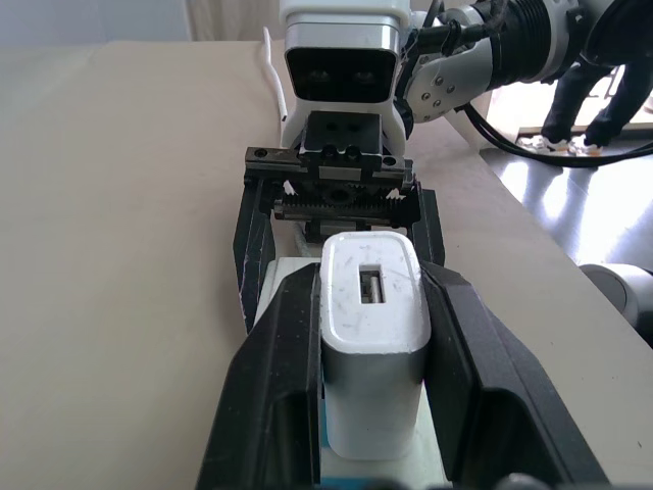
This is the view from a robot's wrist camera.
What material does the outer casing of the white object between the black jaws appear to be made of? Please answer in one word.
Plastic
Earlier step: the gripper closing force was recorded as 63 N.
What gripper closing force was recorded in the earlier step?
The recorded gripper closing force was 63 N.
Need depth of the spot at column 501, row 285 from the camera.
~20.0 centimetres
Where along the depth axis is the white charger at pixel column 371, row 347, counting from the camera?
~7.6 centimetres
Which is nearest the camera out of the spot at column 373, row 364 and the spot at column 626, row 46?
the spot at column 373, row 364
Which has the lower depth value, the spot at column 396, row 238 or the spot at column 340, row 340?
the spot at column 340, row 340
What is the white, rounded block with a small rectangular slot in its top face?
It is a USB power adapter.
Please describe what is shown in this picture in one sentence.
A black robotic gripper holds a white USB power adapter above a light-coloured table, with another robotic arm and gripper facing it and a person's legs visible in the background.
